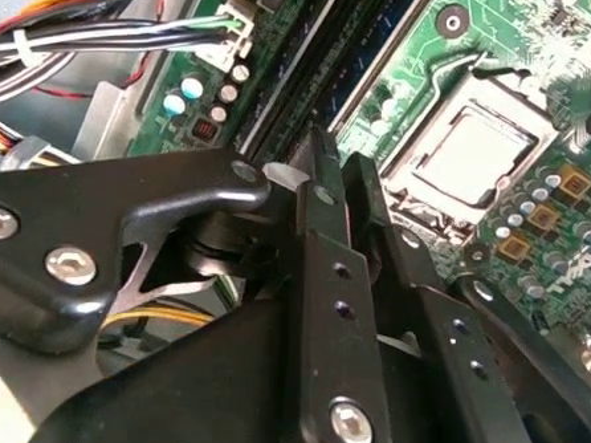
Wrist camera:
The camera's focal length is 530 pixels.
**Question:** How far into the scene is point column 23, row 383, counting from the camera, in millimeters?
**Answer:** It's about 67 mm away.

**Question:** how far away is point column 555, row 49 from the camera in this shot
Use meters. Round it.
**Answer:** It's about 0.19 m away.

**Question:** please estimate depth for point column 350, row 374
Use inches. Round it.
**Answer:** It's about 3 in away.

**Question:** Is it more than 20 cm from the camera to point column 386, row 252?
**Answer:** no

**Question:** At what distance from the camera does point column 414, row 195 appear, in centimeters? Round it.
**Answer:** Maybe 22 cm.

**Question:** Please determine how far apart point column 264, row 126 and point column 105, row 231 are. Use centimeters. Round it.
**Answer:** 11 cm or so.

